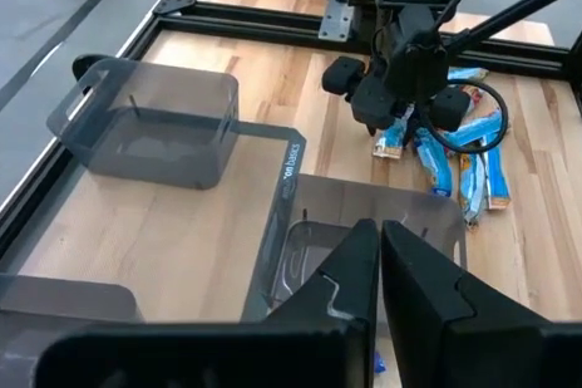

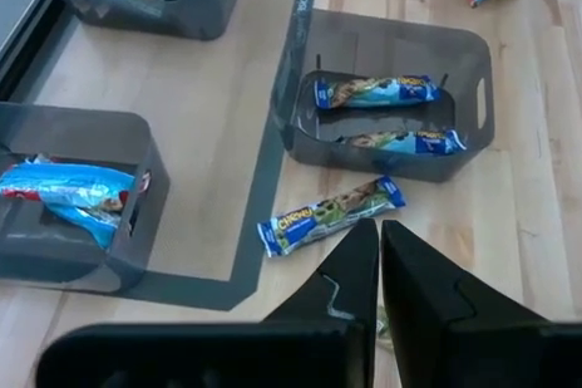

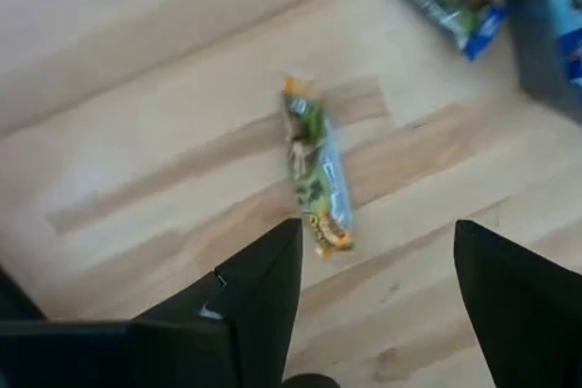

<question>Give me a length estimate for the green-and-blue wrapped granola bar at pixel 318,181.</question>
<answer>around 12.0 cm</answer>
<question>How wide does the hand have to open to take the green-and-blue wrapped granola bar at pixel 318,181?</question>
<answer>around 3.5 cm</answer>
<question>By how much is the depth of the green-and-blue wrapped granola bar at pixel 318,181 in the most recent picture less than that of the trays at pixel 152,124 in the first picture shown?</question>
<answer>31.0 cm</answer>
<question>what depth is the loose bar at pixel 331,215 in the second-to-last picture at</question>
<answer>around 36.6 cm</answer>
